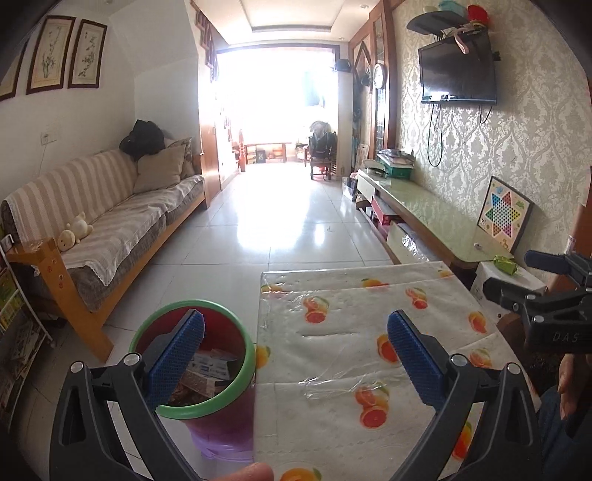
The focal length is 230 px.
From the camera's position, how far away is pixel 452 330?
1.229ft

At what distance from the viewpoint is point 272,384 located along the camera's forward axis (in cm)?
30.9

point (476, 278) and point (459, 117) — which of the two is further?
point (459, 117)

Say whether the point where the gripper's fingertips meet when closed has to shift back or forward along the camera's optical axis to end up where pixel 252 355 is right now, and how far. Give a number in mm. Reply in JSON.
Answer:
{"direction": "forward", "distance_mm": 203}

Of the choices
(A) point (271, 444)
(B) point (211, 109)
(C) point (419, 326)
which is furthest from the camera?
(B) point (211, 109)

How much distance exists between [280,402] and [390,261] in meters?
1.28

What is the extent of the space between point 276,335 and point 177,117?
93.73 inches

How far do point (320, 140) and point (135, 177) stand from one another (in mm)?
2408

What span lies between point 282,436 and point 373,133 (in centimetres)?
272.1

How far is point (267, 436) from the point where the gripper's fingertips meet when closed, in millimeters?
247

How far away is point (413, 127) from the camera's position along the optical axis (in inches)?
60.11

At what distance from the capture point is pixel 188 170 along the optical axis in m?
1.89

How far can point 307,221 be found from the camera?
1938mm

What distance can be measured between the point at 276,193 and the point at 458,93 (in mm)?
2160

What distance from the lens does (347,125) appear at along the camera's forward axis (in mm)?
2804

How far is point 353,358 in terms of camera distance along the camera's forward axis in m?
0.35

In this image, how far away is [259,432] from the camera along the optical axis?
0.24 metres

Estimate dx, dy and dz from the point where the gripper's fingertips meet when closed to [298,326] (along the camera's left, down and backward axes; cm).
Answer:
(-0.3, 11.2, -28.7)

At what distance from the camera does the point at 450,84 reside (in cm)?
86.6

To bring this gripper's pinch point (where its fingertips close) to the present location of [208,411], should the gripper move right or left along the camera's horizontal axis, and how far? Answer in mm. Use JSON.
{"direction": "left", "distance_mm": 119}

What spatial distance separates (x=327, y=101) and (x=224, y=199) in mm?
2317

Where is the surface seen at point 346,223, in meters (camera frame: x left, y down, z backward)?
(-0.419, -0.218, -1.895)

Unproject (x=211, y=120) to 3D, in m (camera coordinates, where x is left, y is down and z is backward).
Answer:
(0.991, -1.497, -2.196)

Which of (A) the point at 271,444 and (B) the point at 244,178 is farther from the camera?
(B) the point at 244,178

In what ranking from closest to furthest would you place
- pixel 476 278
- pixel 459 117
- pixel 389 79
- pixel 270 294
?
pixel 270 294 < pixel 476 278 < pixel 459 117 < pixel 389 79

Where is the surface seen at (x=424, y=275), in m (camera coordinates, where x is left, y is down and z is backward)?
(-0.346, 0.069, -0.545)

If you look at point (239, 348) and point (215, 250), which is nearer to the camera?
point (239, 348)
